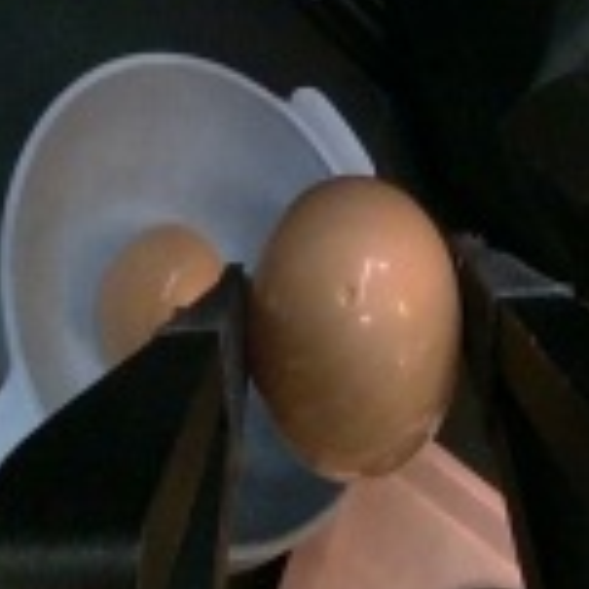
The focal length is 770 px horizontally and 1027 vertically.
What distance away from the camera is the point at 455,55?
1.241 feet

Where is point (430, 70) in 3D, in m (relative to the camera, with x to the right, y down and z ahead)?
(0.069, -0.086, 0.379)

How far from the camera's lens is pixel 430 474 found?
0.306m

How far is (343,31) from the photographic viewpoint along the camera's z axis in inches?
15.27

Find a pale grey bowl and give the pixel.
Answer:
[75,177]

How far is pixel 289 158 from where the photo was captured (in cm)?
28.4

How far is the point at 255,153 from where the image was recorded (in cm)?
28.4

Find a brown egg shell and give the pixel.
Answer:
(362,323)

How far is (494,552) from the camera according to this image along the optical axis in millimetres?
313

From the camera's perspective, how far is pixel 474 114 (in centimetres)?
37.5

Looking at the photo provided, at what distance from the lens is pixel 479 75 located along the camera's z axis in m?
0.376
